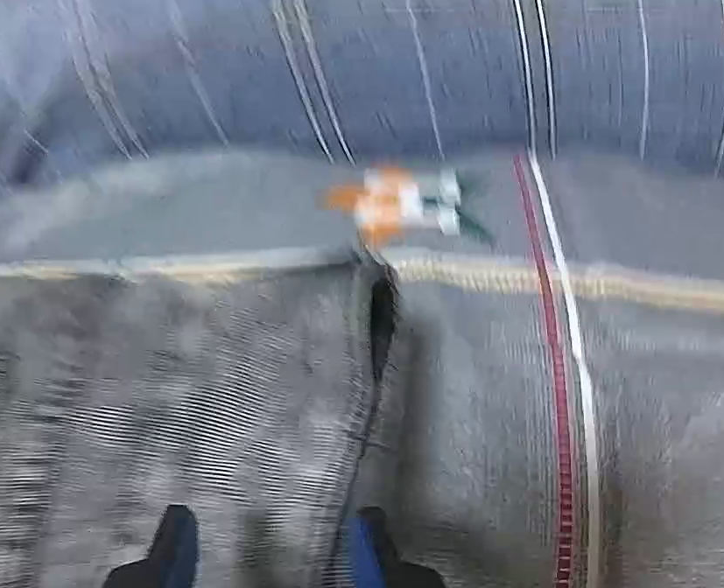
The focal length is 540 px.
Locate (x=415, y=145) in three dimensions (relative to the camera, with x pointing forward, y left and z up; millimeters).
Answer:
(406, -43, 114)

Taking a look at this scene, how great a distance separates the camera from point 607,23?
282 mm

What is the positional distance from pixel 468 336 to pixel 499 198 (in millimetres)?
122

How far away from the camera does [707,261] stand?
0.287 metres

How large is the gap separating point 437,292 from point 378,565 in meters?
0.200

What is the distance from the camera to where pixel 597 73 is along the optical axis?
0.302 metres

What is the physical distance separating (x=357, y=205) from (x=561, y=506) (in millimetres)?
233

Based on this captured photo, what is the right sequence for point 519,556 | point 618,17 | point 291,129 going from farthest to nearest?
point 291,129, point 618,17, point 519,556

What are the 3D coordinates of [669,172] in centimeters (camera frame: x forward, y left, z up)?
(31.9, -21.0, 8.7)

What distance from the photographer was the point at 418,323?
26.9 centimetres

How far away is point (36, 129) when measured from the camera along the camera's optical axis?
1.364 feet

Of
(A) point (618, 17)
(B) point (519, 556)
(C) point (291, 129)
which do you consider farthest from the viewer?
(C) point (291, 129)

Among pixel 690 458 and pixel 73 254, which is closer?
pixel 690 458

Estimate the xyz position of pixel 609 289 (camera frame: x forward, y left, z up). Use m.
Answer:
(0.276, -0.136, 0.006)

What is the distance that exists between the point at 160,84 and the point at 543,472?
389 millimetres

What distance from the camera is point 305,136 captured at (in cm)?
41.7

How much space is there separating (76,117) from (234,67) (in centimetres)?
15.3

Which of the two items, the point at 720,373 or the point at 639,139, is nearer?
the point at 720,373

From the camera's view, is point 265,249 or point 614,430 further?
point 265,249

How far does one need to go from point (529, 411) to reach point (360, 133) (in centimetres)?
26.7

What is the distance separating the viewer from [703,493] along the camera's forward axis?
0.171 m

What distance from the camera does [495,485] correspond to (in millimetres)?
188

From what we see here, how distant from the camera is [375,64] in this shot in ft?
1.233
